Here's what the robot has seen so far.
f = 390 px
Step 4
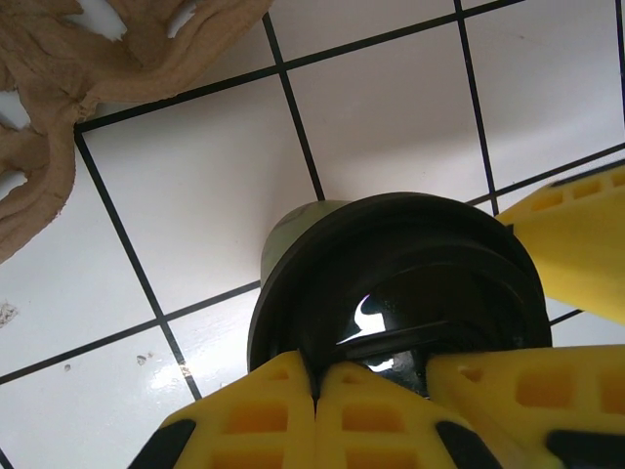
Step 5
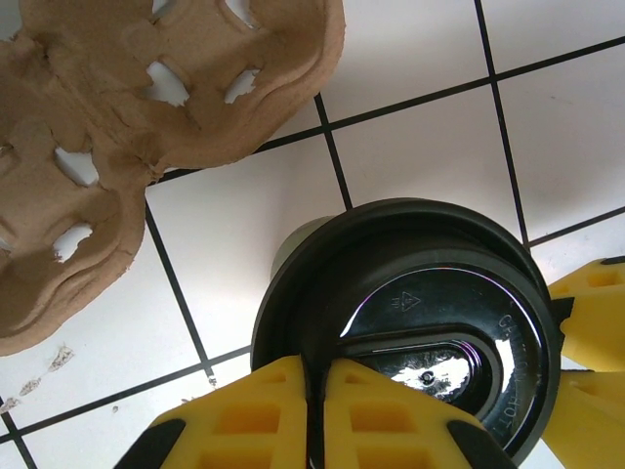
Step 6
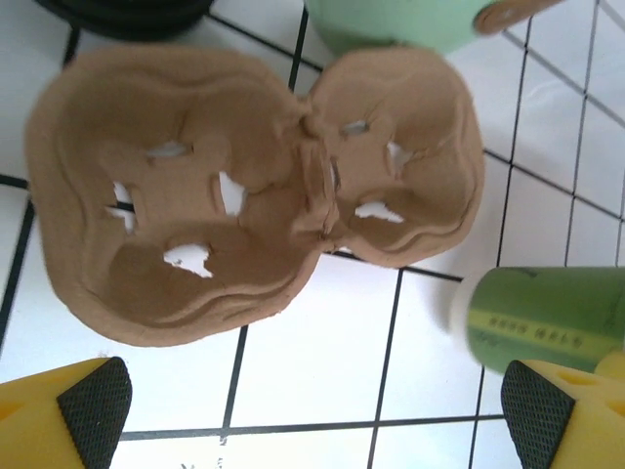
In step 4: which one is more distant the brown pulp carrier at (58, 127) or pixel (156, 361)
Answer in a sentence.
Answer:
Pixel (156, 361) lies farther out.
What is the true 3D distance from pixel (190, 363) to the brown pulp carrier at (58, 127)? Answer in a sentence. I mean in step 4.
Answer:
It comes to 13.3 cm.
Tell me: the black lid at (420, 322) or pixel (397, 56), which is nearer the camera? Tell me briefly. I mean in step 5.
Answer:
The black lid at (420, 322), it seems.
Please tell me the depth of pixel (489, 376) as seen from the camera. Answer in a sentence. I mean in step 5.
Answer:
That's 9.8 cm.
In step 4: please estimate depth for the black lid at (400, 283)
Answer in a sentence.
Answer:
I'd estimate 9.1 cm.
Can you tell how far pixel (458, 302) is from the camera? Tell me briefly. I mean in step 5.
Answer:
9.3 cm or so.
